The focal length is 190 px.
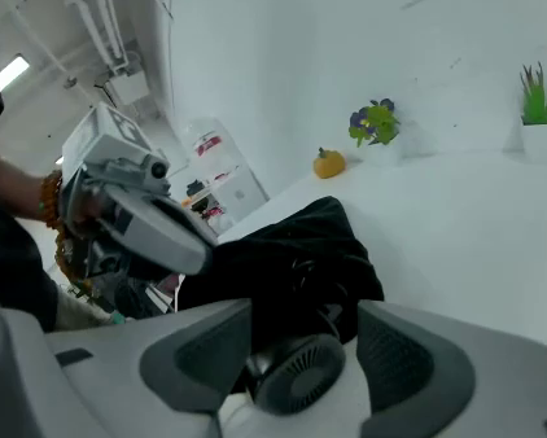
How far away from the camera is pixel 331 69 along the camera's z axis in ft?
1.357

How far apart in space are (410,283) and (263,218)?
423 millimetres

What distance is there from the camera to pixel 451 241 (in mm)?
169

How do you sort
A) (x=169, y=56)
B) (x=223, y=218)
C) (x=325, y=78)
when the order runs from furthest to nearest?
(x=223, y=218) > (x=169, y=56) > (x=325, y=78)

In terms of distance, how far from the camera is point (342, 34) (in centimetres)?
32.1

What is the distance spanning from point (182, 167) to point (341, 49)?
5.088 meters

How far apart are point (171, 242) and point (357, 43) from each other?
0.512 metres

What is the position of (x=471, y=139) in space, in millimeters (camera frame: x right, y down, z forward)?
(380, -150, 247)

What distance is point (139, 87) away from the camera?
2.495m

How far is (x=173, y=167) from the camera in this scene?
4658 mm

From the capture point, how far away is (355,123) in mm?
391

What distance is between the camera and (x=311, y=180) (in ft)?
2.018

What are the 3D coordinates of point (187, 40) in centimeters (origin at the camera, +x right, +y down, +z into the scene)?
(-61.2, -115.6, 96.1)

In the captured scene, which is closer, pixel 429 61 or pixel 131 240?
pixel 131 240

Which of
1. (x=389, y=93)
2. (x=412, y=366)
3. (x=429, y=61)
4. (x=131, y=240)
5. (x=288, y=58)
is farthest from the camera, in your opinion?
(x=288, y=58)

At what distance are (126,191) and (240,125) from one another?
3.598 ft

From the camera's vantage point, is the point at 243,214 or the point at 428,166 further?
the point at 243,214

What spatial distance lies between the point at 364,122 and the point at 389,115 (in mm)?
56

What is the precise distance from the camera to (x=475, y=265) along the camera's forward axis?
13.1cm

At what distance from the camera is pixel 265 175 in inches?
49.13

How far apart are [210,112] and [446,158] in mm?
1552

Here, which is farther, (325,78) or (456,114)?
(325,78)

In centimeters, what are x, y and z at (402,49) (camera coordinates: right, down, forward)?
(24.4, -33.0, 25.0)
